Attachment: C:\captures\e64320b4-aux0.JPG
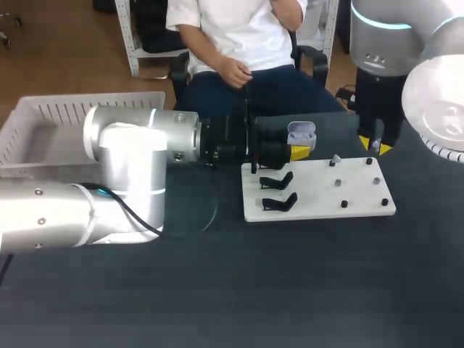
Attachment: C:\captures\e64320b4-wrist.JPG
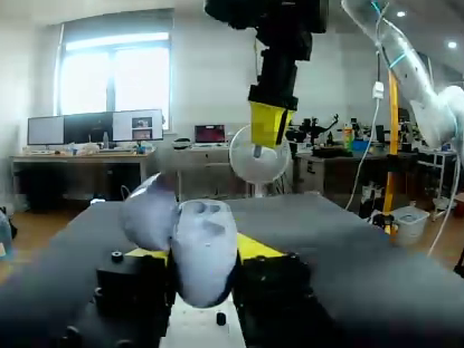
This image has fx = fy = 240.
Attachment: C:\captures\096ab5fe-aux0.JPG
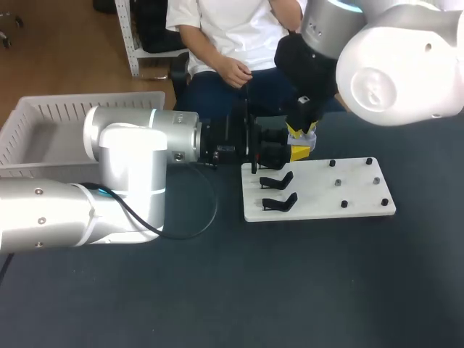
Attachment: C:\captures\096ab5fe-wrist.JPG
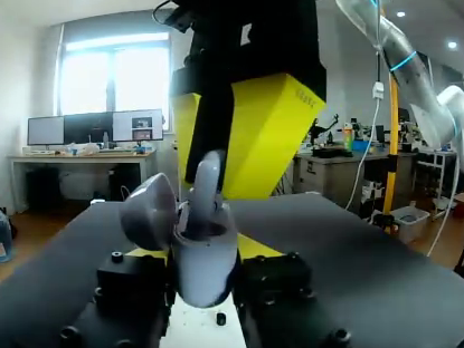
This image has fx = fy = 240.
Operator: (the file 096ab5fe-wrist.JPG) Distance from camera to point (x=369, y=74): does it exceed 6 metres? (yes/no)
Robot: No
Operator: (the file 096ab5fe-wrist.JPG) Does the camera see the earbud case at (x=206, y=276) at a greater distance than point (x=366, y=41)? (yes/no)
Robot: No
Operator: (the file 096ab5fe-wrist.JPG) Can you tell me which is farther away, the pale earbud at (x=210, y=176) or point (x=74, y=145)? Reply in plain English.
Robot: Between the pale earbud at (x=210, y=176) and point (x=74, y=145), the one lying at greater depth is point (x=74, y=145).
